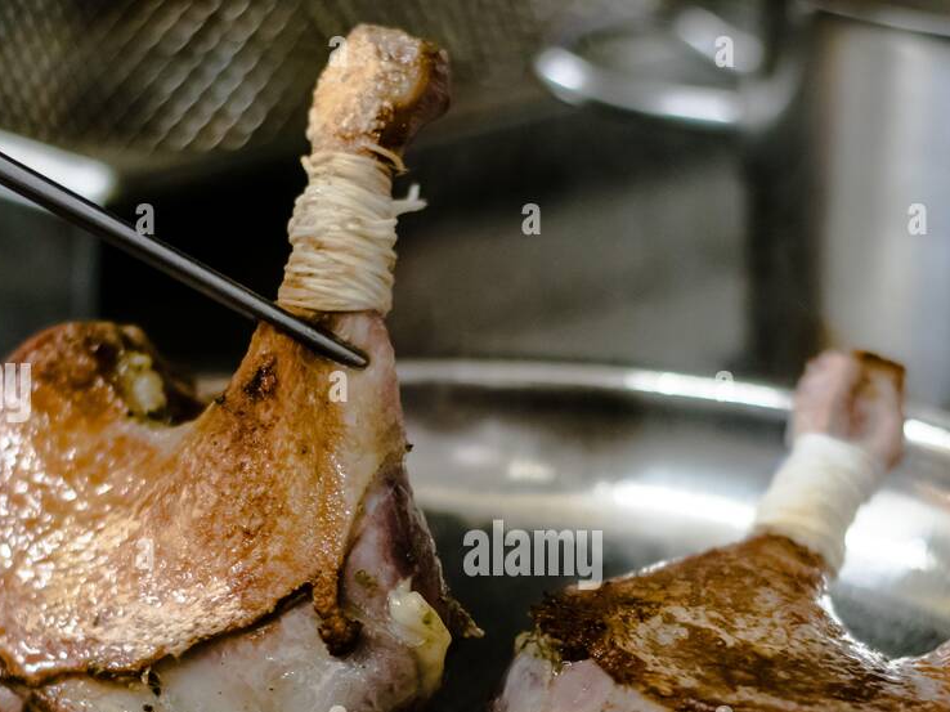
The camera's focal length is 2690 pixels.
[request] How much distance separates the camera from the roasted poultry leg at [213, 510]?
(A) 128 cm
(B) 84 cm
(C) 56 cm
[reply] C
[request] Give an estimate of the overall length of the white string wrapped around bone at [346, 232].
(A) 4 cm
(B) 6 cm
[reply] A
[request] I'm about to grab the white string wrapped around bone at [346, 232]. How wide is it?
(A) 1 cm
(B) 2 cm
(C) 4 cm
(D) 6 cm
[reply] B
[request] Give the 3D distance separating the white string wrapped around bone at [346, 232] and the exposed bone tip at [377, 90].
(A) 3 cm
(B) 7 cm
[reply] A
